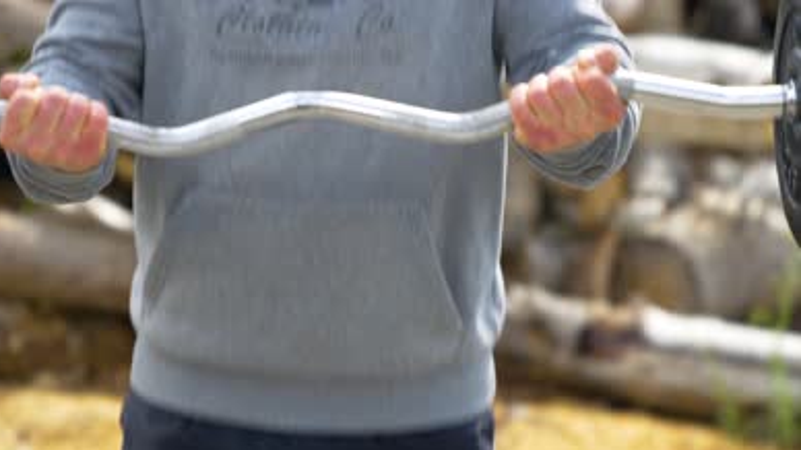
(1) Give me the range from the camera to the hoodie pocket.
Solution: around 7.5 ft
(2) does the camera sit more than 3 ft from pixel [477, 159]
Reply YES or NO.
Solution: YES
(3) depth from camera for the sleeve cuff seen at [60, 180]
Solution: around 7.3 ft
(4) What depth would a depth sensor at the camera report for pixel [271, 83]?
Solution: around 7.5 ft
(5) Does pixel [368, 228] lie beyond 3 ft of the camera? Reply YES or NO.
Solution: YES
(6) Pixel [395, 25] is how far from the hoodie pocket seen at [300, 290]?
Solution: around 0.9 ft
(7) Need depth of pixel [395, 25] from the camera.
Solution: around 7.5 ft
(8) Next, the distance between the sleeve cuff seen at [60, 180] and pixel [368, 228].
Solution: around 0.9 ft
